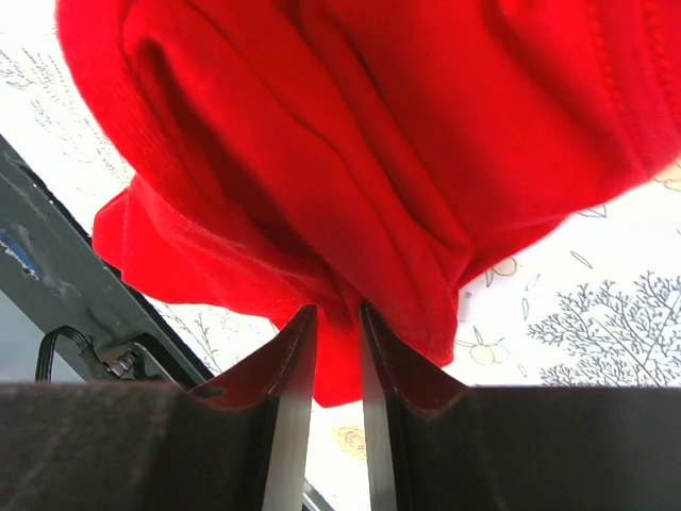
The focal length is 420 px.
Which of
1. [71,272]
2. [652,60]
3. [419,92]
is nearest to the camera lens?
[652,60]

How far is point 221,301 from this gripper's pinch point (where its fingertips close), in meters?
0.051

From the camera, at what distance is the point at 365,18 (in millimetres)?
90

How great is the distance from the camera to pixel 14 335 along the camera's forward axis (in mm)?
325

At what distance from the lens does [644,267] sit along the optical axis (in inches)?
4.98

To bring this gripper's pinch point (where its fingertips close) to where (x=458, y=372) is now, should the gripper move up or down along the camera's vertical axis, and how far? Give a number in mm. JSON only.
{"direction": "down", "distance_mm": 28}

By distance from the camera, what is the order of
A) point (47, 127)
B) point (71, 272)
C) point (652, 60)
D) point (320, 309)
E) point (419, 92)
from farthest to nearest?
point (71, 272), point (47, 127), point (320, 309), point (419, 92), point (652, 60)

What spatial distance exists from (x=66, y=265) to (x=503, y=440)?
0.277m

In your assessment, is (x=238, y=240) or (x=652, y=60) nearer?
(x=652, y=60)

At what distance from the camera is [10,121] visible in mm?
193

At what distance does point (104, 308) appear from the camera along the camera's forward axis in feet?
0.845

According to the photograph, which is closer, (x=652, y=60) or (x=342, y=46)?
(x=652, y=60)

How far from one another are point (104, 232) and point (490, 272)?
0.525 feet

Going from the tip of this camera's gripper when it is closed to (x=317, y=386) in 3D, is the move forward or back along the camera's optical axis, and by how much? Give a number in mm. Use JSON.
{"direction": "forward", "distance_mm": 34}

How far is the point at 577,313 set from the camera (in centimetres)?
14.3

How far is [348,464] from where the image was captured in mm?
250

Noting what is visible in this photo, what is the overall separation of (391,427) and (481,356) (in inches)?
4.64

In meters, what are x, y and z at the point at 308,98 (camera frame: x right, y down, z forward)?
(-0.008, -0.037, 0.096)

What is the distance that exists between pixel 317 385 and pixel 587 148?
0.138m

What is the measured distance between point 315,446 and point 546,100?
0.229m

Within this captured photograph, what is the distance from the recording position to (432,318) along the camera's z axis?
128 mm

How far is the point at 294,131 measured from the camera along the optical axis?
9.6 centimetres

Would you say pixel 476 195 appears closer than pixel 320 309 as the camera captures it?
Yes

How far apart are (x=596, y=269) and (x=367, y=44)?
99 millimetres

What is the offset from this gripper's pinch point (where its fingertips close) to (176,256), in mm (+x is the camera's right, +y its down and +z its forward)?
(-61, -21, 10)

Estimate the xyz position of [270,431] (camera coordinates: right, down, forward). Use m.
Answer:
(-0.010, 0.025, 0.061)

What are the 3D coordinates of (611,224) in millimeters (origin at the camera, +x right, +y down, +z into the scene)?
(80, -11, 123)
